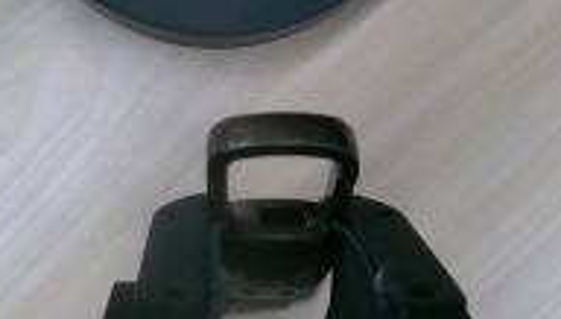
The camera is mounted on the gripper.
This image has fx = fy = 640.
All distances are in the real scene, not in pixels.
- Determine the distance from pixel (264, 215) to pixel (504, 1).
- ~16.0 cm
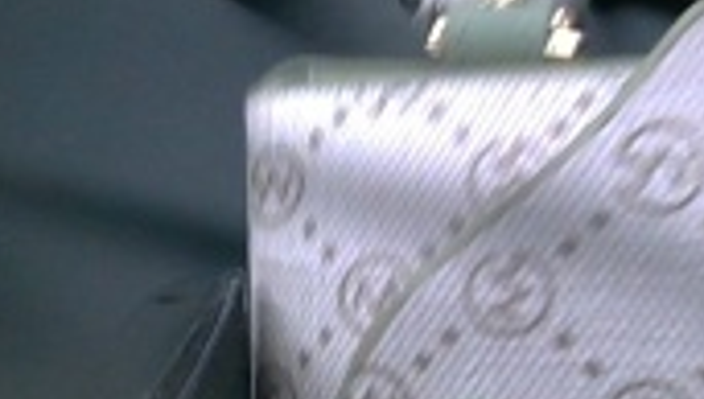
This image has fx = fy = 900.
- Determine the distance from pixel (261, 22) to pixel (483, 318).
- ~9.9 cm
